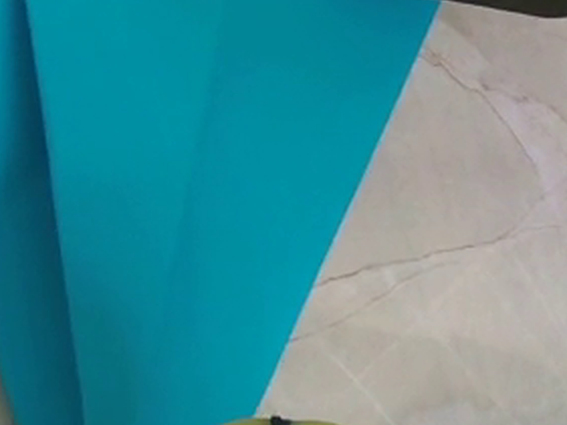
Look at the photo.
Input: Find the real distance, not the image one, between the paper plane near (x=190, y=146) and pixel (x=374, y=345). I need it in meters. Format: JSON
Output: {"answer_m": 0.057}
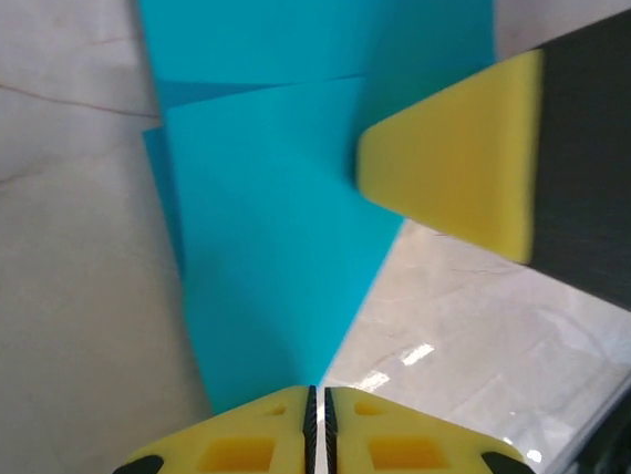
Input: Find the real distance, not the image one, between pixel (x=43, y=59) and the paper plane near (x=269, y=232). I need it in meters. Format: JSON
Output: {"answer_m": 0.048}
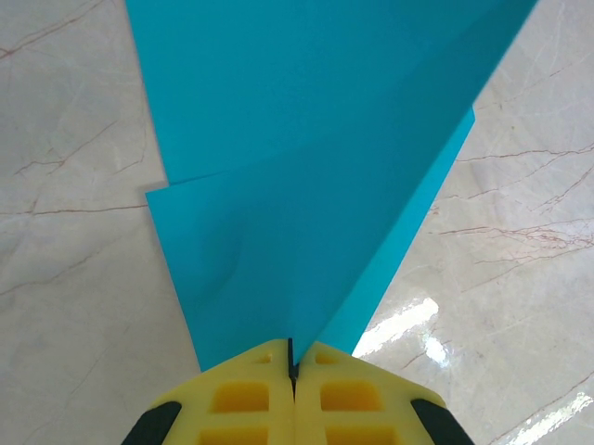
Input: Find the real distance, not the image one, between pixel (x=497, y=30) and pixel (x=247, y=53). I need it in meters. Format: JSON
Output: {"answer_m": 0.087}
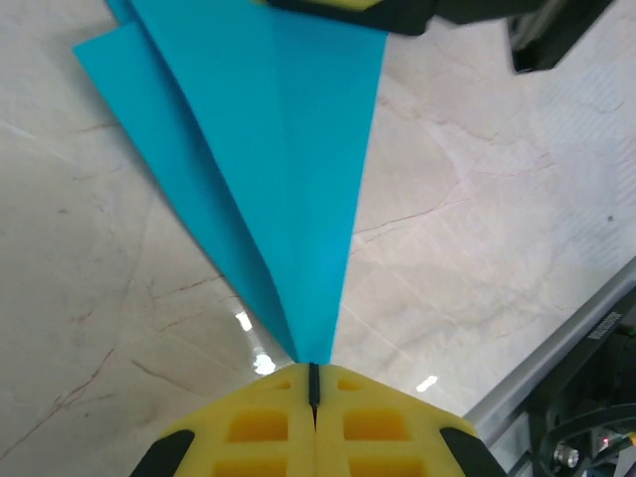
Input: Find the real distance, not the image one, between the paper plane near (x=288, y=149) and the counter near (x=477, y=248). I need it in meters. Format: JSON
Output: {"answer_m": 0.103}
